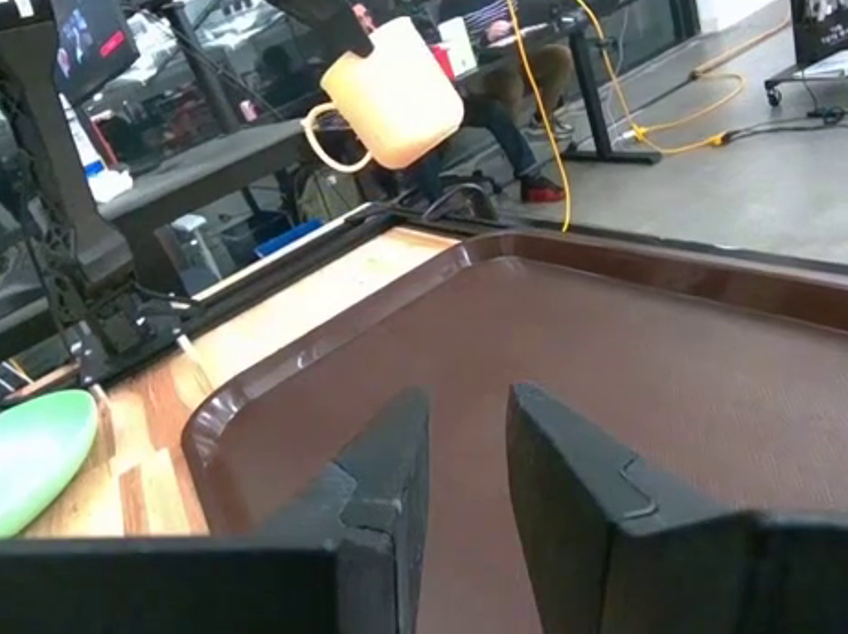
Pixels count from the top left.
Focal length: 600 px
Which way, up or down in the wrist camera picture, should the jaws move so they point straight at the mug at x=389, y=89?
up
Which way is the tray at x=786, y=383 from the gripper, left or right?
right
Determine the left-right offset of the mug at x=389, y=89 from the fingertips. [inches]
left 1.0
how far away is the tray at x=786, y=383 from the camera in this shot
[inches] Number only.
12.1
Suppose you drive the end effector forward by 23 inches. Would you still come up short of the mug at x=389, y=89? True or false?
false
